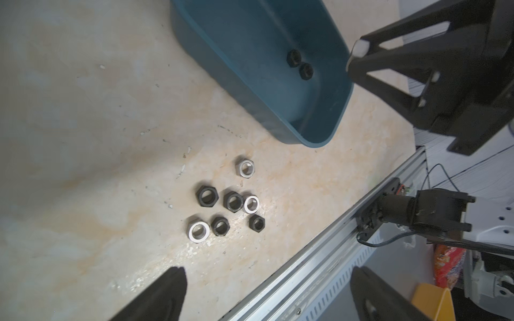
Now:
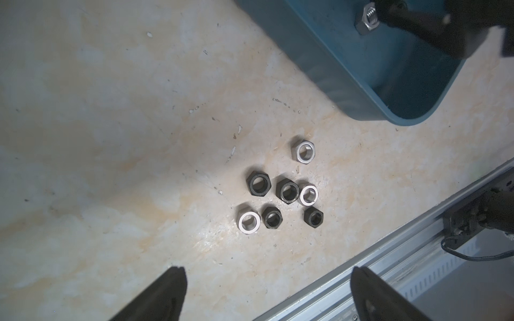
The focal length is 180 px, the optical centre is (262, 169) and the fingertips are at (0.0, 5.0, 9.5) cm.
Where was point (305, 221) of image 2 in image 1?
[250, 228]
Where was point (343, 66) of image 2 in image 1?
[266, 105]
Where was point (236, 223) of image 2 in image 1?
[187, 234]
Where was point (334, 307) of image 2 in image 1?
[281, 305]
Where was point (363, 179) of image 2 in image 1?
[295, 189]
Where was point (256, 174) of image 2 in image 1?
[205, 187]
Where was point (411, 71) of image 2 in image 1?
[318, 111]
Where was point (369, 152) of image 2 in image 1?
[297, 168]
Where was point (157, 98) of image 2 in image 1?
[108, 121]
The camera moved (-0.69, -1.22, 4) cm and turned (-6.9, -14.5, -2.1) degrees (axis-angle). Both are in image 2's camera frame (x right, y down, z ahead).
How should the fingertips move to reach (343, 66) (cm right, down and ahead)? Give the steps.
Same point in image 1: (266, 105)
Lens distortion: small
Corrected for the turn = (266, 105) rotated by (6.9, 14.5, 2.1) degrees = (317, 77)
Disparity in x = 317 − 343 = -26 px
Pixels from centre = 317 − 262 = 55 px
Depth = (focal length × move right − pixels from centre × move ahead) ÷ disparity = (180 × (-0.69) − 55 × 4) ÷ (-26) = (-124.2 − 220) ÷ (-26) = -344.2 ÷ (-26) = 13.2 cm
Right of the camera ≈ 5.9 cm
Down from the camera ≈ -7.1 cm
From the fingertips = (right, down, depth) − fingertips = (5.9, -7.1, 13.2) − (0.0, 5.0, 9.5) = (5.9, -12.1, 3.7) cm
If I closed now, would that point be between the fingertips? no
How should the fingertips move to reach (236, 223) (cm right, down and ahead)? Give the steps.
Same point in image 1: (187, 234)
Lens distortion: small
Corrected for the turn = (187, 234) rotated by (6.9, 14.5, 2.1) degrees = (236, 205)
Disparity in y = 205 − 223 = -18 px
Pixels from centre = 205 − 169 = 36 px
Depth = (focal length × move down − pixels from centre × move ahead) ÷ disparity = (180 × (-1.22) − 36 × 4) ÷ (-18) = (-219.6 − 144) ÷ (-18) = -363.6 ÷ (-18) = 20.2 cm
Right of the camera ≈ -2.9 cm
Down from the camera ≈ 5.6 cm
From the fingertips = (right, down, depth) − fingertips = (-2.9, 5.6, 20.2) − (0.0, 5.0, 9.5) = (-2.9, 0.6, 10.7) cm
If I closed now, would that point be between the fingertips? no
